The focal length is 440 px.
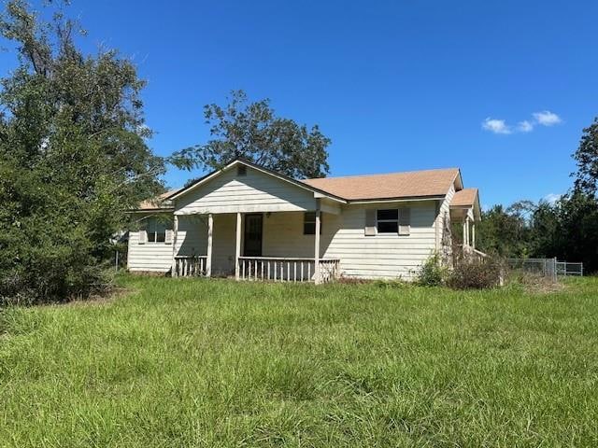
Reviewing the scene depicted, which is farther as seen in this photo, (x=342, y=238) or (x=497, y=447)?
(x=342, y=238)

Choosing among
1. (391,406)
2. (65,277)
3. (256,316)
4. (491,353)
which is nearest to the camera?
(391,406)

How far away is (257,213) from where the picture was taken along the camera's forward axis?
1698cm

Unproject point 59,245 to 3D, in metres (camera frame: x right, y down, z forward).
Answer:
(-5.12, 0.47, 9.31)

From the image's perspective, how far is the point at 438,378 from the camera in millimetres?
4109

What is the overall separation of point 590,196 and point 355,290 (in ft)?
85.0

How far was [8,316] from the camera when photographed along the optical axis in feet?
22.8

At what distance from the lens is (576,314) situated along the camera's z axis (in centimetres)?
814

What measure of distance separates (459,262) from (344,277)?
397 cm

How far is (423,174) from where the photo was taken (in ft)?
56.1

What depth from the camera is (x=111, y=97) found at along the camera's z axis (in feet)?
64.1

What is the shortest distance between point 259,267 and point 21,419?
45.5ft

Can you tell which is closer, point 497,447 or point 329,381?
point 497,447

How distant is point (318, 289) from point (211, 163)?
5.47 meters

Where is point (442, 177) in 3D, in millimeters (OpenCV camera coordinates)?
(5214, -1681, 15859)

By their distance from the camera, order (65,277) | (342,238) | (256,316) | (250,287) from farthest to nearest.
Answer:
1. (342,238)
2. (250,287)
3. (65,277)
4. (256,316)

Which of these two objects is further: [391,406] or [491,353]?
[491,353]

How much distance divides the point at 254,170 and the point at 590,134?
26594mm

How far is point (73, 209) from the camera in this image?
33.3 feet

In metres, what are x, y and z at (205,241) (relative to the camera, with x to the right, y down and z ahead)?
(-3.94, 0.72, 18.28)

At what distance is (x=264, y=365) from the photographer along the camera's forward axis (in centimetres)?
437

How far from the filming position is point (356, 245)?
1540 centimetres

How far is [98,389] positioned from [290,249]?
1294 centimetres
